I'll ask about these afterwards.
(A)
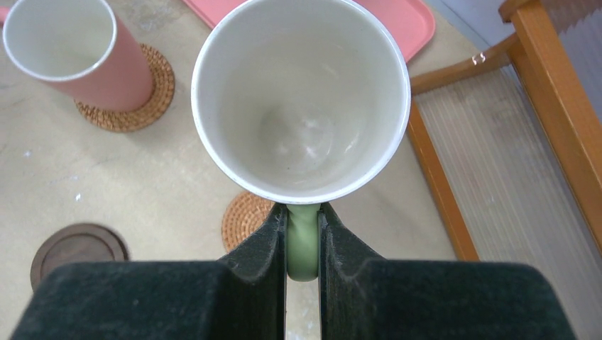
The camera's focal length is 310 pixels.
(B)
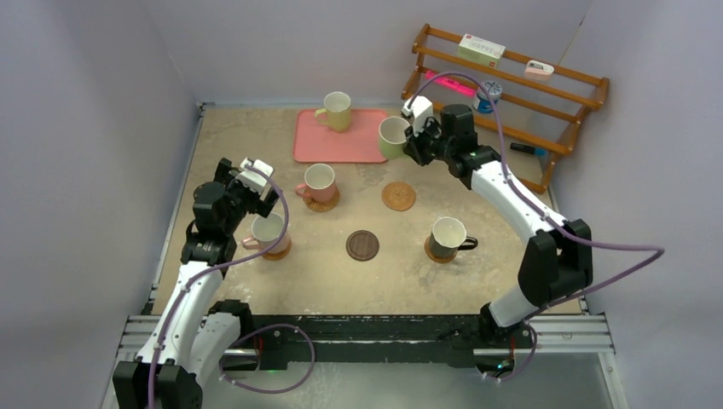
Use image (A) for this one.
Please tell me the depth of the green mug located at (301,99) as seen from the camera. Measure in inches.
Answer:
6.6 inches.
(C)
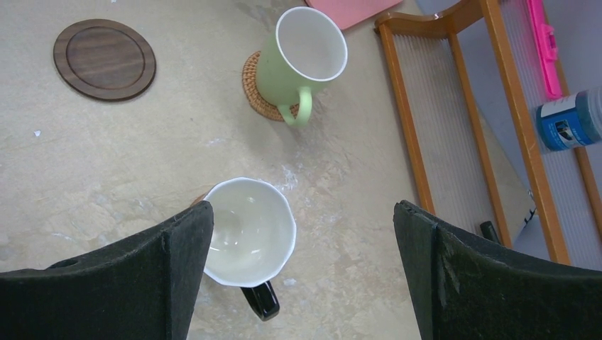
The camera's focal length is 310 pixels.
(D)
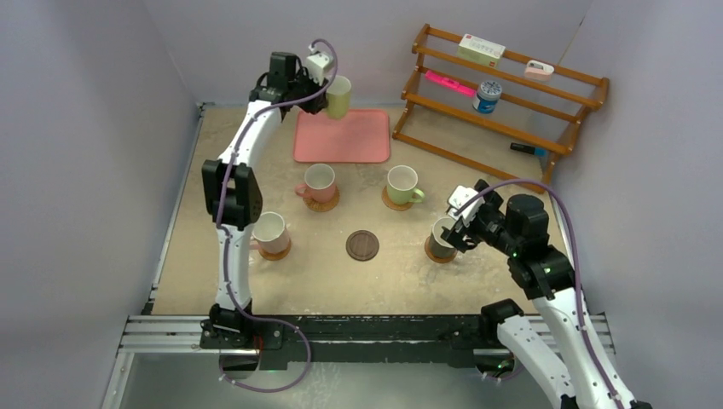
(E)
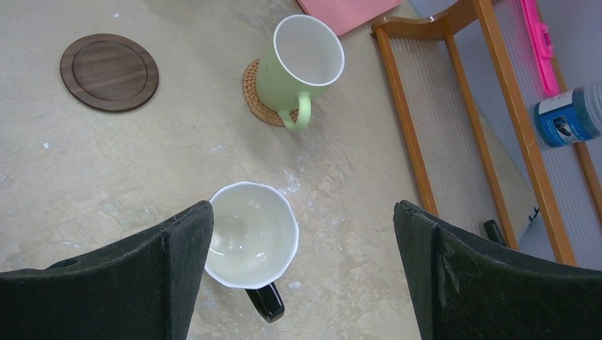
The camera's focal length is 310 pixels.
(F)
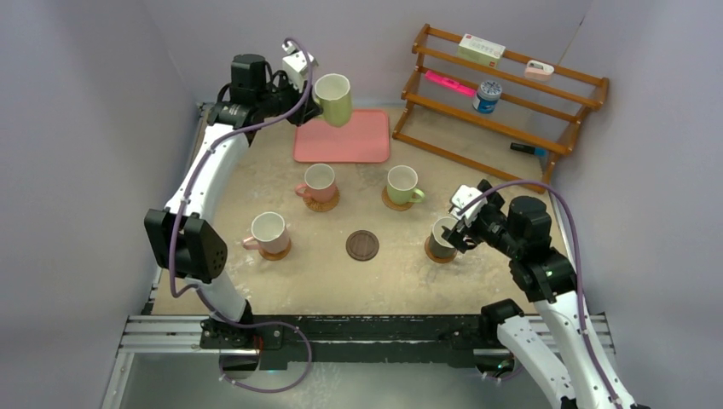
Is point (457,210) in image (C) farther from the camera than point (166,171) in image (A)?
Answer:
Yes.
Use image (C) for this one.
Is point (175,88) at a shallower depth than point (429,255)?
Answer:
No.
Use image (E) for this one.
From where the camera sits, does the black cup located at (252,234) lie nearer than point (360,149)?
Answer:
Yes.
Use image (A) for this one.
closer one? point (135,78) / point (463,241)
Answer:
Point (135,78).
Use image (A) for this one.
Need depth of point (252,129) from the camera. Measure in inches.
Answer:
6.2 inches.
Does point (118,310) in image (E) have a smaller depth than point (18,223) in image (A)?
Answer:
Yes.
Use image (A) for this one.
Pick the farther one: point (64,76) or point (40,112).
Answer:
Point (40,112).
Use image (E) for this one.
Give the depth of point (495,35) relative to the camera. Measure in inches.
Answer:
15.0 inches.
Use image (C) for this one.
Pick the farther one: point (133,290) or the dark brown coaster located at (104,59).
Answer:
The dark brown coaster located at (104,59).
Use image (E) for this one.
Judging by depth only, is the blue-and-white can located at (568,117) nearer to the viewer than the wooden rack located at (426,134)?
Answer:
Yes.
